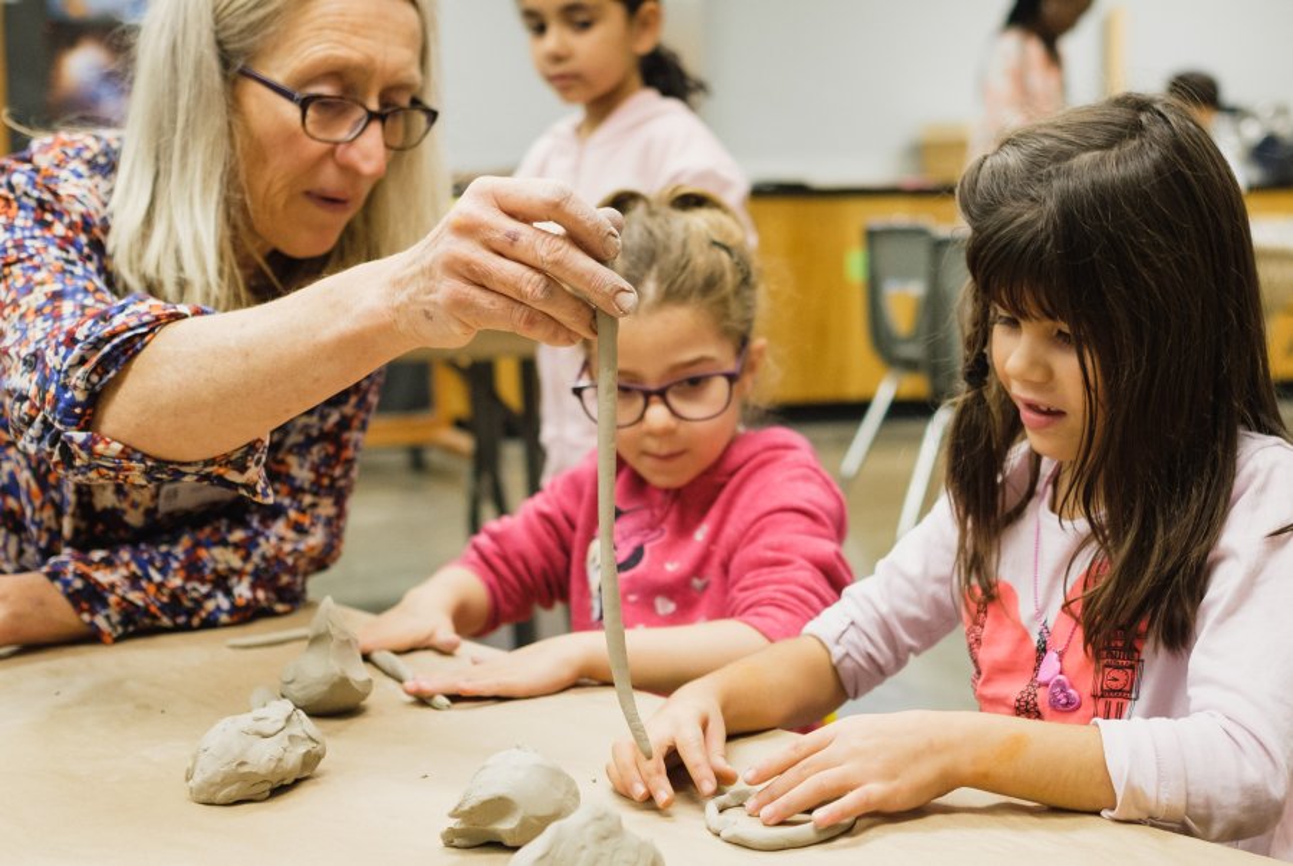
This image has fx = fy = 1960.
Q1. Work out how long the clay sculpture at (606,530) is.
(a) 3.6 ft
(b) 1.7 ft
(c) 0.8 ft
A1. c

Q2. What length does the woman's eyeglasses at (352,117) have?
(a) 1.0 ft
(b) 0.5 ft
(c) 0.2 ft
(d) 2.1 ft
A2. b

